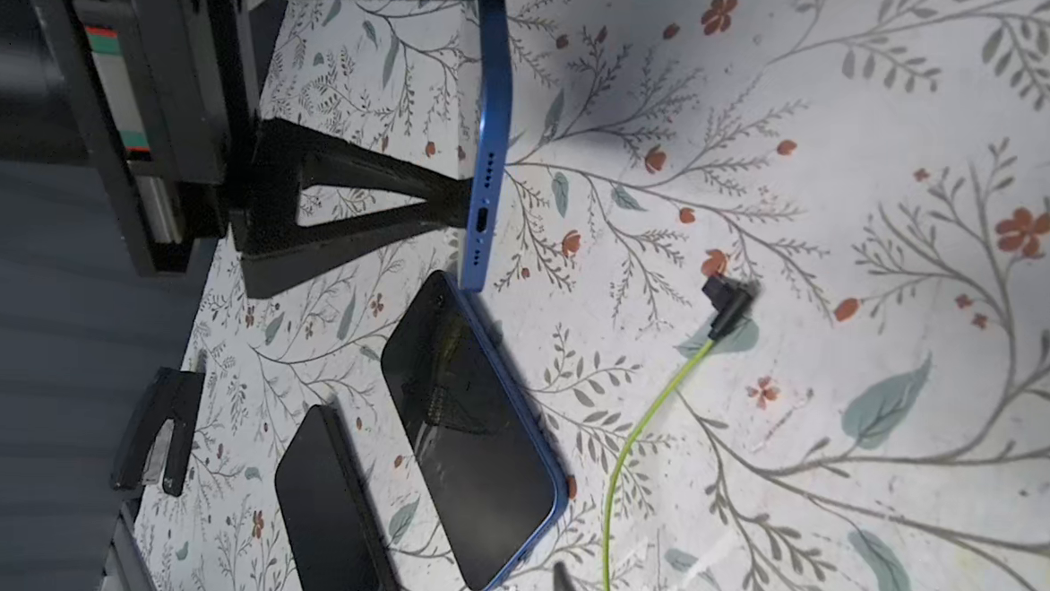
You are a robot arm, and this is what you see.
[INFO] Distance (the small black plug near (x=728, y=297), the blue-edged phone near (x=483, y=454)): 13.3 centimeters.
